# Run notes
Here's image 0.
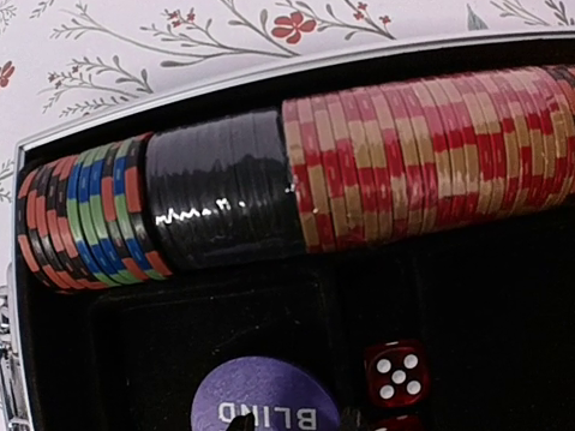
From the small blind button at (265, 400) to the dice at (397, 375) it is 3.6 cm.
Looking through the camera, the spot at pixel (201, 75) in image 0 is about 14.3 cm away.
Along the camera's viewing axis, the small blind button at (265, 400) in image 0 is 10.4 cm out.
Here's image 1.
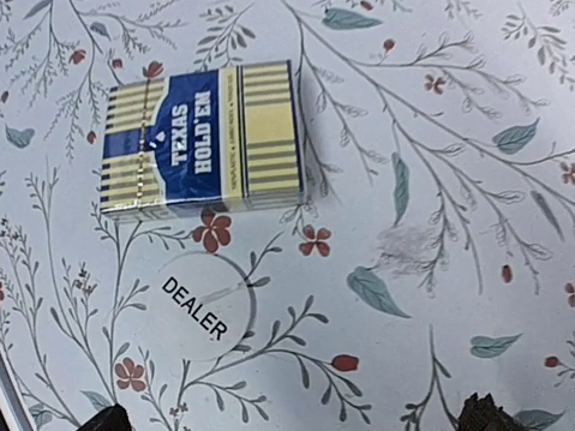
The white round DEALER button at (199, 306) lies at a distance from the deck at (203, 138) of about 7.2 cm.
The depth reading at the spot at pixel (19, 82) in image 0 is 16.0 cm.
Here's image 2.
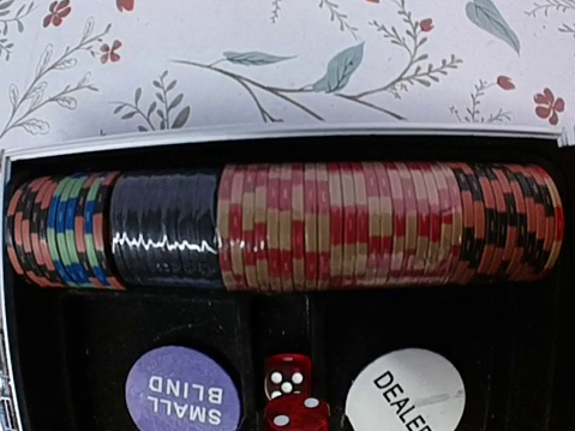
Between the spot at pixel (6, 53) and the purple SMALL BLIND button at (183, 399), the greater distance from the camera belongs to the spot at pixel (6, 53).
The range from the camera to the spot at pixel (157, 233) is 11.2 cm.
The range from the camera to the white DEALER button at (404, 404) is 13.7 cm.
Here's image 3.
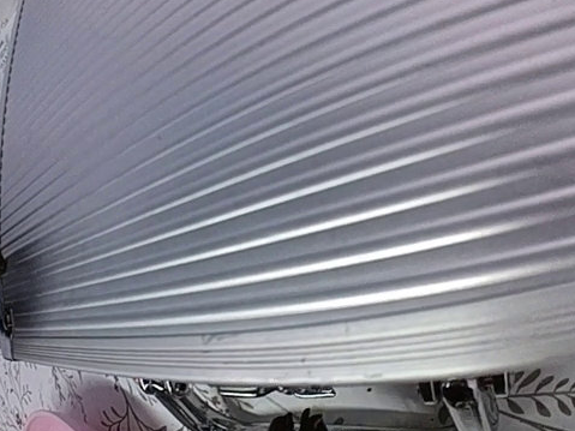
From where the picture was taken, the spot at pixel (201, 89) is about 6.6 cm away.
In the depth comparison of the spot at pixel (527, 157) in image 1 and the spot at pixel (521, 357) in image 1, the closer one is the spot at pixel (521, 357) in image 1.
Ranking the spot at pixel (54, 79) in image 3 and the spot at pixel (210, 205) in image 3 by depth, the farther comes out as the spot at pixel (54, 79) in image 3.
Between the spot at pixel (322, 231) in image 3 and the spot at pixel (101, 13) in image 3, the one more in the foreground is the spot at pixel (322, 231) in image 3.
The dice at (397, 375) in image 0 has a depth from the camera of 9.4 cm.
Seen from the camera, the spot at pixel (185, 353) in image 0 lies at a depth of 11.7 cm.
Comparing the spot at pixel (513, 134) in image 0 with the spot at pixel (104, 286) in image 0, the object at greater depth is the spot at pixel (104, 286) in image 0.
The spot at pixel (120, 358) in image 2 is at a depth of 14.8 cm.
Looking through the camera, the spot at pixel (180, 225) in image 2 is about 11.2 cm away.
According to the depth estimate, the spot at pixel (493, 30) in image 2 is 15.4 cm from the camera.
